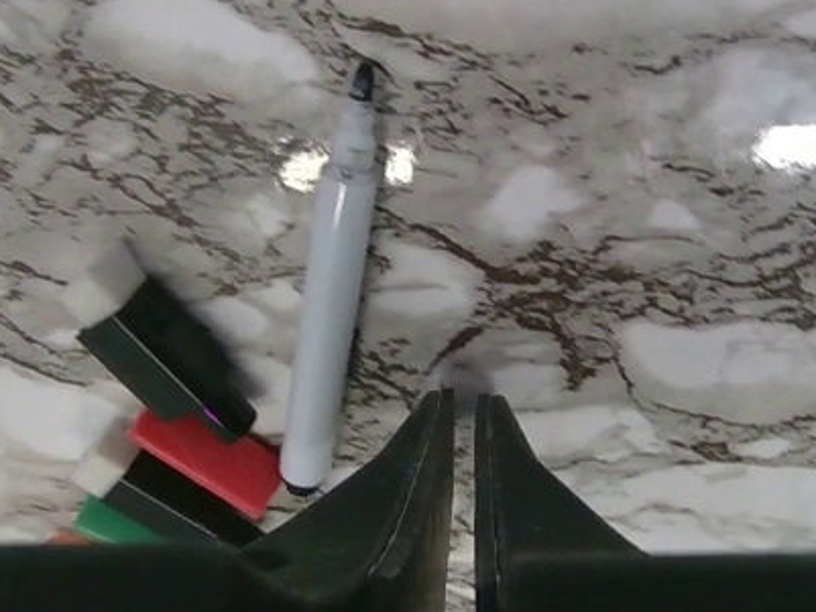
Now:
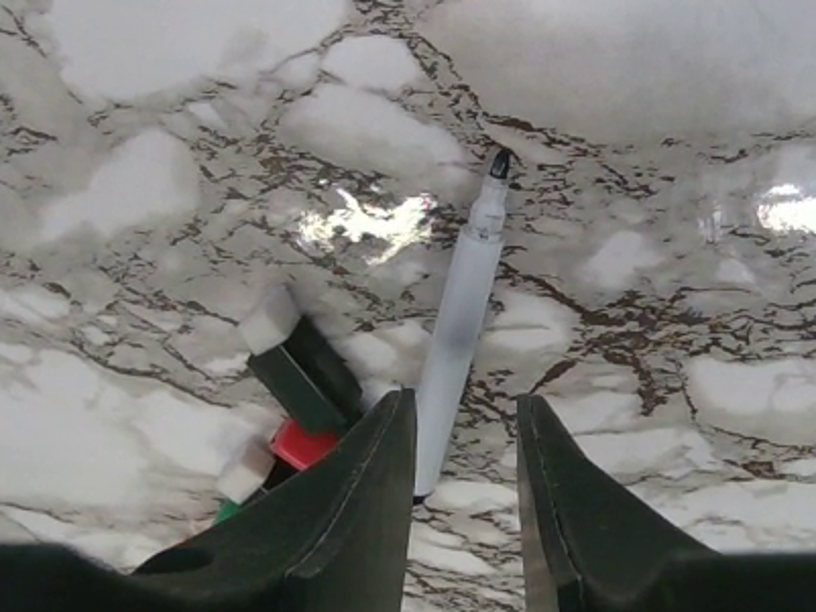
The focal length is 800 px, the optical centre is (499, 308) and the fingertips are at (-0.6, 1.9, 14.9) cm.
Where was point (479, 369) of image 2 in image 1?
[369, 338]
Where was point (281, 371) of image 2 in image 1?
[119, 345]
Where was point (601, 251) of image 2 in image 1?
[503, 191]
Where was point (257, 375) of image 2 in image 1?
[91, 351]
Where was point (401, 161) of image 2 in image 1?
[243, 81]
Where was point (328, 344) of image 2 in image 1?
[185, 311]
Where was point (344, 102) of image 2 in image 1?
[161, 4]
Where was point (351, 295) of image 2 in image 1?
[204, 252]
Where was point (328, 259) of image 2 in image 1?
[171, 207]
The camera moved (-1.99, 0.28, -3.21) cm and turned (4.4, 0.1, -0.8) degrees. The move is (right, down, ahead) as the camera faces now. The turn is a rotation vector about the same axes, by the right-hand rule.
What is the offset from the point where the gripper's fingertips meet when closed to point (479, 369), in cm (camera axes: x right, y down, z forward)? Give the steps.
Same point in image 1: (369, 338)
Lens distortion: small
Corrected for the turn = (369, 338) rotated by (-4.4, -0.1, 0.8) degrees = (366, 398)
Shift in x = 366 - 479 = -113 px
Pixels from centre = 366 - 499 = -133 px
Depth = (focal length · move right - pixels from centre · move ahead) / shift = (800 · (-1.99) - (-133) · (-3.21)) / (-113) = (-1592 - 426.93) / (-113) = -2018.93 / (-113) = 17.9 cm
Right of the camera = (x - centre x) · depth / focal length = (479 - 499) · 17.9 / 800 = -0.4 cm
Down from the camera = (y - centre y) · depth / focal length = (369 - 308) · 17.9 / 800 = 1.4 cm
Offset = (right, down, depth) - fingertips = (-0.4, 1.4, 17.9) - (-0.6, 1.9, 14.9) = (0.2, -0.5, 3.0) cm
Between the fingers? no
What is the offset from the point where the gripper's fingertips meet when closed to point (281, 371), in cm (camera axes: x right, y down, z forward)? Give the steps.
Same point in image 1: (119, 345)
Lens distortion: small
Corrected for the turn = (119, 345) rotated by (-4.4, -0.1, 0.8) degrees = (114, 402)
Shift in x = 114 - 281 = -167 px
Pixels from centre = 114 - 499 = -385 px
Depth = (focal length · move right - pixels from centre · move ahead) / shift = (800 · (-1.99) - (-385) · (-3.21)) / (-167) = (-1592 - 1235.85) / (-167) = -2827.85 / (-167) = 16.9 cm
Right of the camera = (x - centre x) · depth / focal length = (281 - 499) · 16.9 / 800 = -4.6 cm
Down from the camera = (y - centre y) · depth / focal length = (371 - 308) · 16.9 / 800 = 1.3 cm
Offset = (right, down, depth) - fingertips = (-4.6, 1.3, 16.9) - (-0.6, 1.9, 14.9) = (-4.0, -0.6, 2.0) cm
Between the fingers? no
